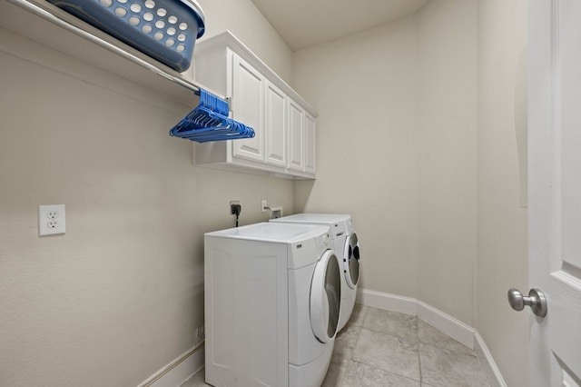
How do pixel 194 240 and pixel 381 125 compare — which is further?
pixel 381 125

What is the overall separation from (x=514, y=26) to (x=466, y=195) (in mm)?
1157

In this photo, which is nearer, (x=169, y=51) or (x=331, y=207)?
(x=169, y=51)

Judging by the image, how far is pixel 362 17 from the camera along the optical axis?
2.38 metres

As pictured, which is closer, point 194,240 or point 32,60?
point 32,60

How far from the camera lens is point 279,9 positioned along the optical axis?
2275 millimetres

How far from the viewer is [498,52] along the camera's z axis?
4.64ft

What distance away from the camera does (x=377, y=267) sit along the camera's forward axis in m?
2.51

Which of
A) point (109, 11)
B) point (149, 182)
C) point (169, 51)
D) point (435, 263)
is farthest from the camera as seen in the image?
point (435, 263)

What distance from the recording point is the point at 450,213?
200 cm

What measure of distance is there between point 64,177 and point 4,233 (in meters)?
0.27

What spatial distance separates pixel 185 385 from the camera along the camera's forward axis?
4.74 feet

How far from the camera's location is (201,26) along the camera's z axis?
3.60ft

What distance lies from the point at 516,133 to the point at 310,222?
4.57 feet

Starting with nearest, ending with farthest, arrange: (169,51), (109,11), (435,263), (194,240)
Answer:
1. (109,11)
2. (169,51)
3. (194,240)
4. (435,263)

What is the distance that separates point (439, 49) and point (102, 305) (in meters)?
3.08

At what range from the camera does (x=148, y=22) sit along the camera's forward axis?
2.94ft

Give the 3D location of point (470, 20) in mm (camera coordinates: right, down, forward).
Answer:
(1455, -1396, 1851)

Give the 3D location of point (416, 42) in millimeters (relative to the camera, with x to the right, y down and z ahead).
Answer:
(1281, -1540, 2336)

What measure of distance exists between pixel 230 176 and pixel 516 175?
1843mm

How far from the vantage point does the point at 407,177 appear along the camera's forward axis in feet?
7.78

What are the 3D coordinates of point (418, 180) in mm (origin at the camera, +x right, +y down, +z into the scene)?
(1301, -133, 2322)

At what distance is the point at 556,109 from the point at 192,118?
1387 mm
